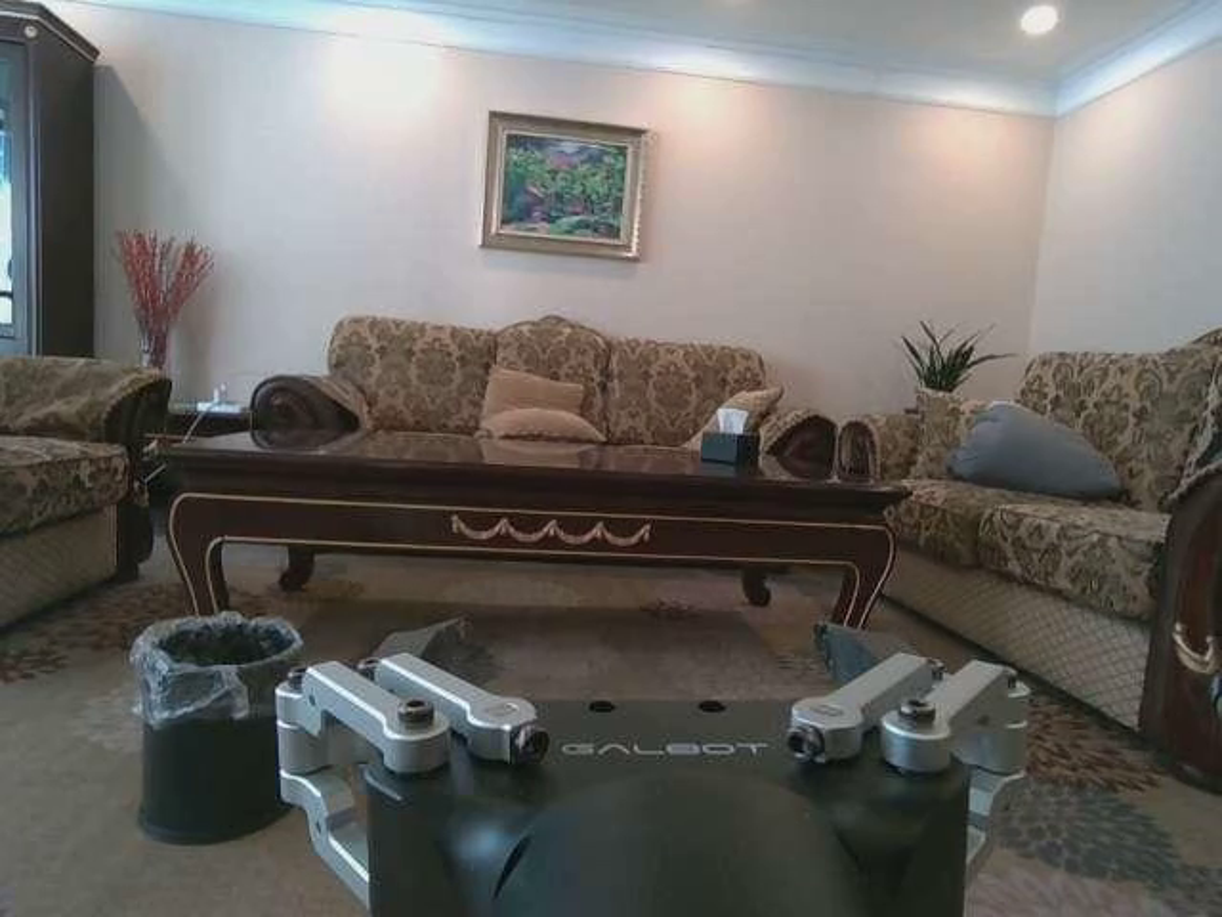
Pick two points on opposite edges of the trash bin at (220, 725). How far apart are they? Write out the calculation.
Physical span ≈ 34.8 cm
Edge pixels: (214, 616), (227, 840)
Span in pixels = √((227 − 214)² + (840 − 616)²) = 224 px
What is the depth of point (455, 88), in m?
3.648
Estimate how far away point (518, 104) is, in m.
3.689
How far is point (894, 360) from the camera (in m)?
4.018
